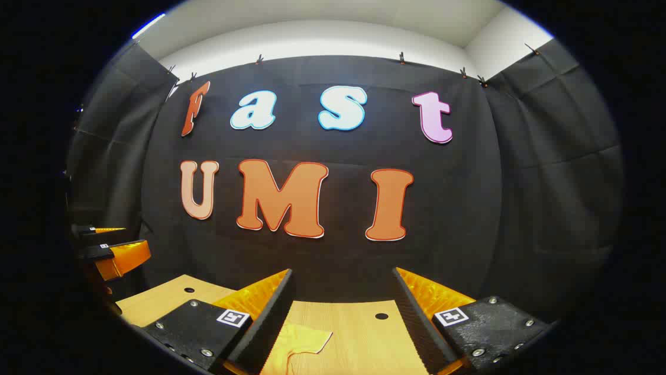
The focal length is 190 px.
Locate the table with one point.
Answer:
(362,337)

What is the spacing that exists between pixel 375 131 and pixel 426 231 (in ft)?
1.701

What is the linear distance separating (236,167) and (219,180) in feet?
0.337

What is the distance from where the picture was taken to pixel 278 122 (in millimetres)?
761

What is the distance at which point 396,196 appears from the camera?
711 mm

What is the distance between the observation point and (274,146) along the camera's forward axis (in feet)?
2.458

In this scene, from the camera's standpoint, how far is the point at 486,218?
688 millimetres

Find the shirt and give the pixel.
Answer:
(300, 343)

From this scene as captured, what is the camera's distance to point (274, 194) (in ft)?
2.361

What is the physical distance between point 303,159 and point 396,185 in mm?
388

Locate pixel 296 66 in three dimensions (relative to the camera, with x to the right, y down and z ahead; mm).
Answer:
(-198, -718, 797)

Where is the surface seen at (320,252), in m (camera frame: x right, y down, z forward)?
(-0.051, 0.286, 0.702)

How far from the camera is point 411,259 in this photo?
0.689 meters

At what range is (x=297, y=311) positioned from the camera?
57.6 centimetres

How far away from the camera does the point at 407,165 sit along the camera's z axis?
0.726 meters

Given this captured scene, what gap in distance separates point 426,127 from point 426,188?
30.8 cm
